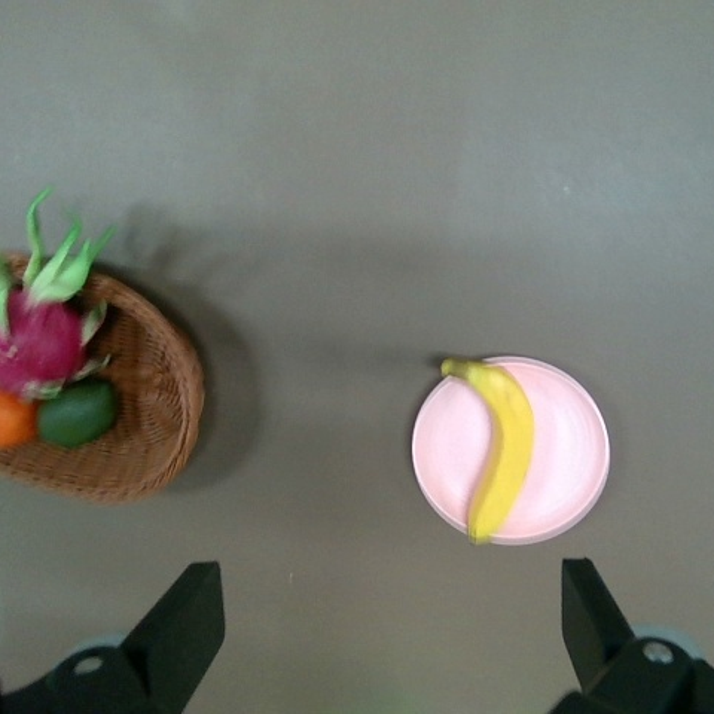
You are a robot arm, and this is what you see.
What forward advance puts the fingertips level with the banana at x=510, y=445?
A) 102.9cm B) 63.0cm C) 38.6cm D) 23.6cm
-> C)
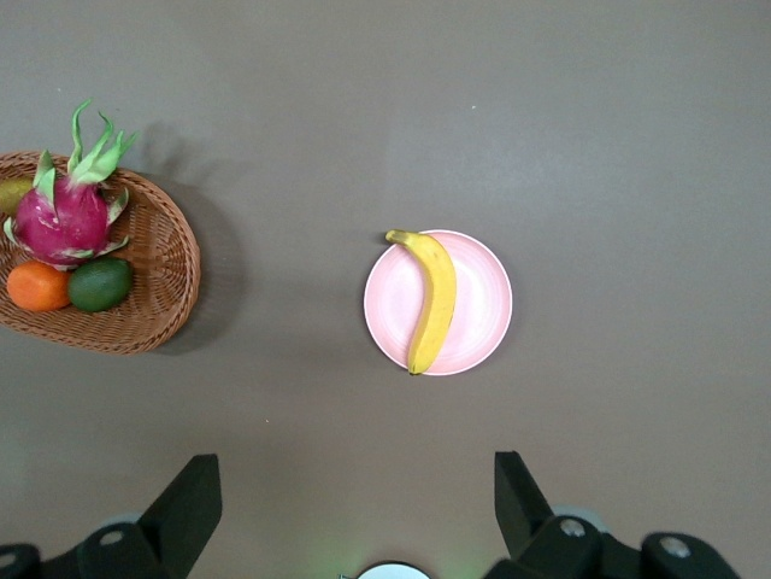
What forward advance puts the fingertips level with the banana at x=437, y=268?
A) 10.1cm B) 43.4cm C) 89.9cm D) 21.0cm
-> B)
